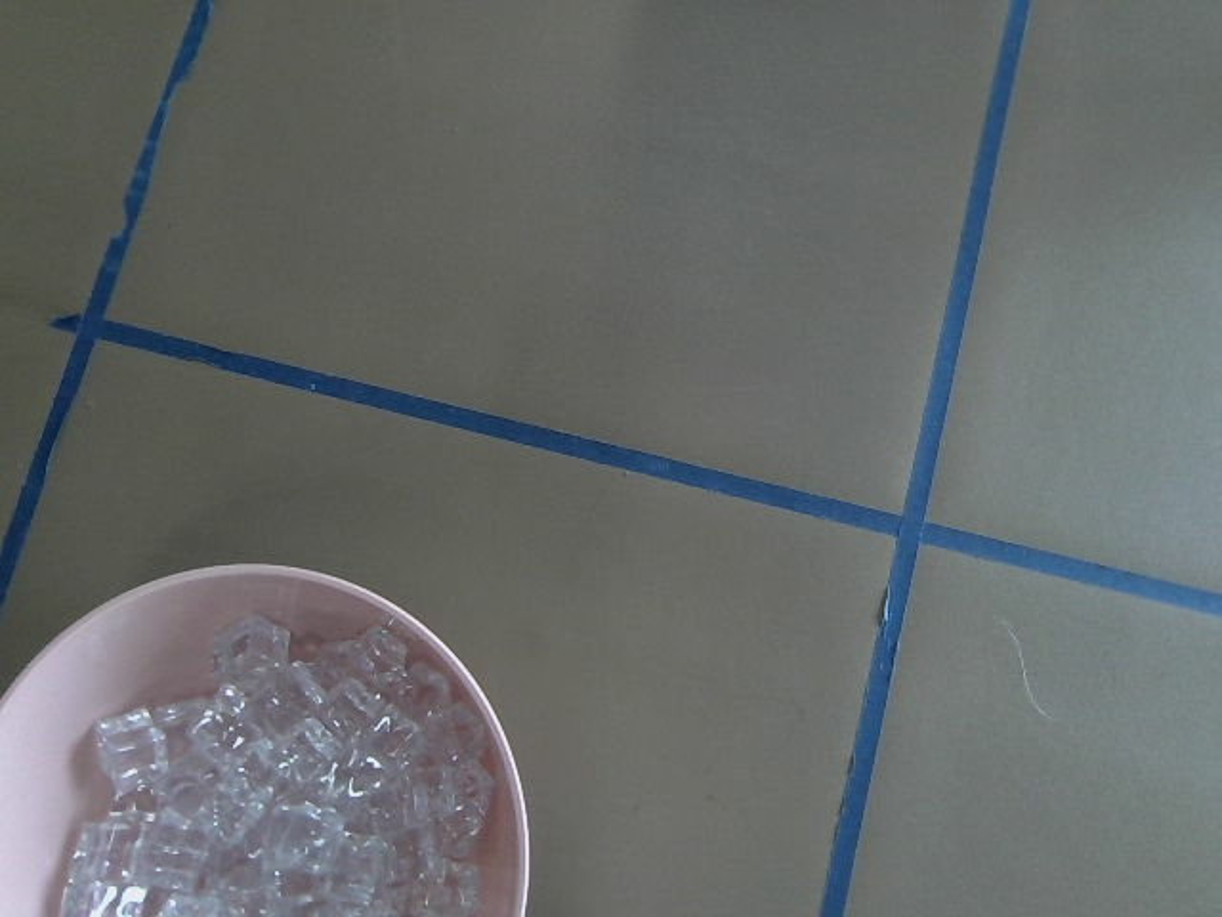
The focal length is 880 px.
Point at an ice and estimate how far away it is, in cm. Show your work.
Pixel: (134, 759)
Edge pixels: (121, 716), (145, 788)
Span in pixels = sqrt((145 - 121)^2 + (788 - 716)^2) = 76 px
True span ≈ 3.0 cm
Depth = focal length * true span / span in pixels = 880 * 3.0 / 76 = 34.7 cm
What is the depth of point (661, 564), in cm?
40.7
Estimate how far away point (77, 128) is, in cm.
43.9
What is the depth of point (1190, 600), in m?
0.404
